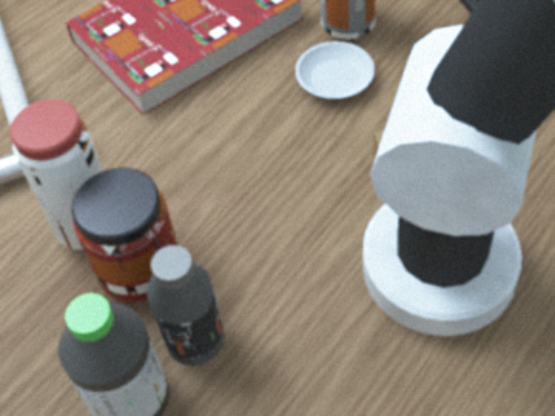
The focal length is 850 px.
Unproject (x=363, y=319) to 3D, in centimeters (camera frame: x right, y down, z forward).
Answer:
(7.4, 9.6, 73.5)

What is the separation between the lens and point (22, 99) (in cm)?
88.4

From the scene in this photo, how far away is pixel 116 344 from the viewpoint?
60.5cm

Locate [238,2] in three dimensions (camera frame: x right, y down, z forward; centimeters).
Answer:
(-4.4, -23.0, 93.6)

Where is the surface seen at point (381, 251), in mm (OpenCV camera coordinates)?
(90, 38, 732)

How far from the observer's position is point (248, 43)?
92.7 cm

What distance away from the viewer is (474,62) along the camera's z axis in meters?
0.509

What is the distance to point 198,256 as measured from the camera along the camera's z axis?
2.571ft

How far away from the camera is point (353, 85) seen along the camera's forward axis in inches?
34.94

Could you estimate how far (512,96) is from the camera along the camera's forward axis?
50.5cm

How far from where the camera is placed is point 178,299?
2.113ft

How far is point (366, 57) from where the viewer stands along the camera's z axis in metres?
0.895
